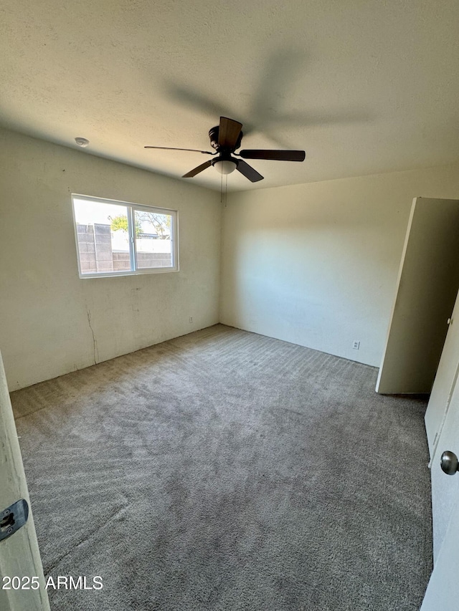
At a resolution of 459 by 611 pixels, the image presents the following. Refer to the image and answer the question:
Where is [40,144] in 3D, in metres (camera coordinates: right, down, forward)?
(-1.82, -1.55, 2.34)

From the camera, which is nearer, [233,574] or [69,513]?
[233,574]

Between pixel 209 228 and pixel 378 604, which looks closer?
pixel 378 604

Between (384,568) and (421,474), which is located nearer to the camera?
(384,568)

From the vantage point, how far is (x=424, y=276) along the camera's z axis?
2.37m

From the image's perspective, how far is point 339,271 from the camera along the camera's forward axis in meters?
3.36

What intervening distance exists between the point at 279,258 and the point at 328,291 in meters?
0.92

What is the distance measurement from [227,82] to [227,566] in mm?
2587

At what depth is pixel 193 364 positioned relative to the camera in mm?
3168

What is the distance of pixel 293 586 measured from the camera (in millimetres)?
1117

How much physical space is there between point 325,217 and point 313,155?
1102mm

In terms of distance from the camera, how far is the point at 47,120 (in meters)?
1.93

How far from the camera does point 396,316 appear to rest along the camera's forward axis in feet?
8.11

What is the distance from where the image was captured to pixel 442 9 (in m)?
0.95

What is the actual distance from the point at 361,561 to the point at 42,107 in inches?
134

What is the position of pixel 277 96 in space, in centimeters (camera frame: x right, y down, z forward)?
(30, -131, 153)

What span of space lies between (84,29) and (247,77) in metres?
0.81

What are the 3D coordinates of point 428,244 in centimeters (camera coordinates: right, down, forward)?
(187, -57, 229)

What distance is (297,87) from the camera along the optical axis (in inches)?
56.5

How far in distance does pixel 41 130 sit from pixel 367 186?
3.45 meters

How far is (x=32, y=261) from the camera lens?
2436 mm

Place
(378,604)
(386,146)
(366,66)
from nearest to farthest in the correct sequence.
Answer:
(378,604), (366,66), (386,146)

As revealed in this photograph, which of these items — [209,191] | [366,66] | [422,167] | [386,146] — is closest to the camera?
[366,66]
